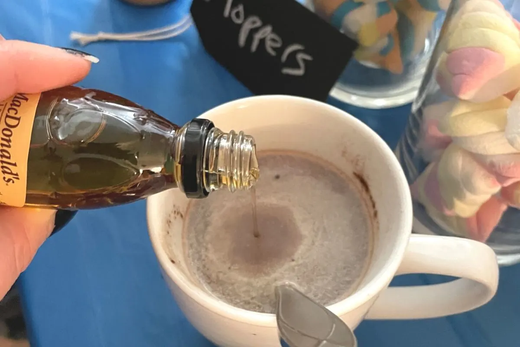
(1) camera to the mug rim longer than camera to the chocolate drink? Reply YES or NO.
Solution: NO
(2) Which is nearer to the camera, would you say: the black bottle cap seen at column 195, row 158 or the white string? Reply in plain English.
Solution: That would be the black bottle cap.
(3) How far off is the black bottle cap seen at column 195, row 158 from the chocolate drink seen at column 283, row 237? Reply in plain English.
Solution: Just about 7.6 centimetres.
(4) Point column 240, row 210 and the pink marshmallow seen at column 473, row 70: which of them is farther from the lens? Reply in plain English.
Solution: Point column 240, row 210, it's more distant.
